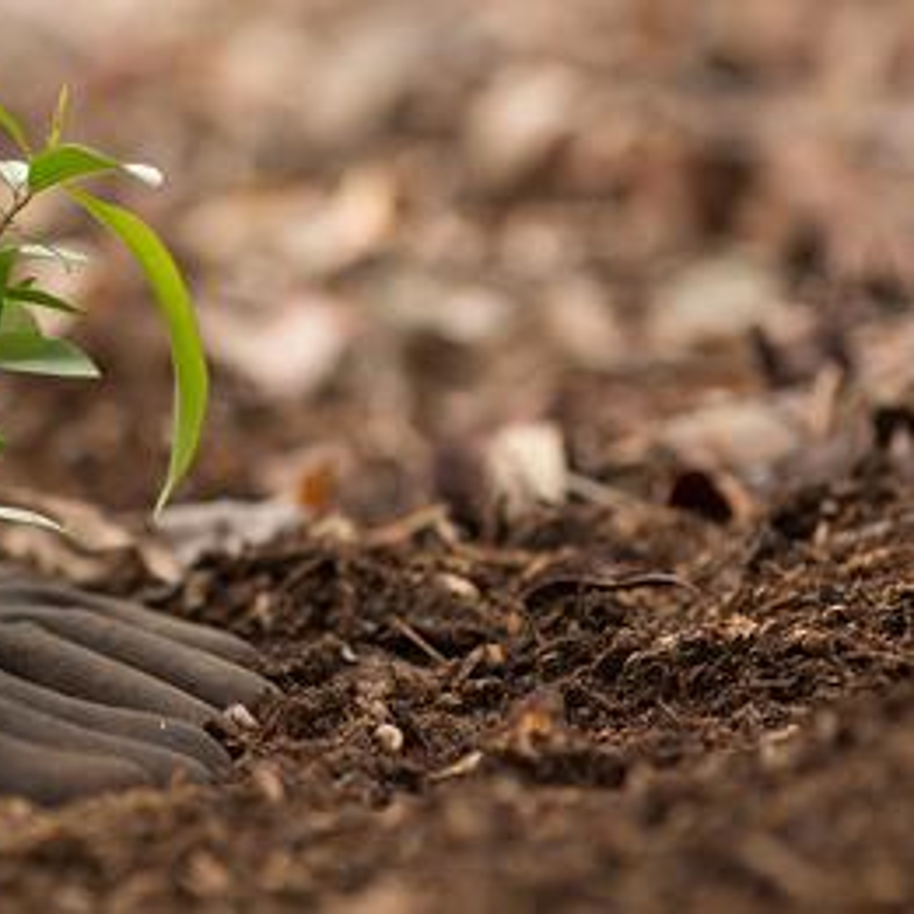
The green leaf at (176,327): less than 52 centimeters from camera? nope
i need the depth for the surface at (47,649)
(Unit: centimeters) 93.5 centimeters
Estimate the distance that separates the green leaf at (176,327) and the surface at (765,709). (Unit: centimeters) 17.2 centimeters
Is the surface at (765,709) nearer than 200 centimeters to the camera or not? yep
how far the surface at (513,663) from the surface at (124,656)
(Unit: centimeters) 10.2 centimeters
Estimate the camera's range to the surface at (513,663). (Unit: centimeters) 95.8 centimeters
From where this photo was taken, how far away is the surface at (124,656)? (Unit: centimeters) 95.7 centimeters
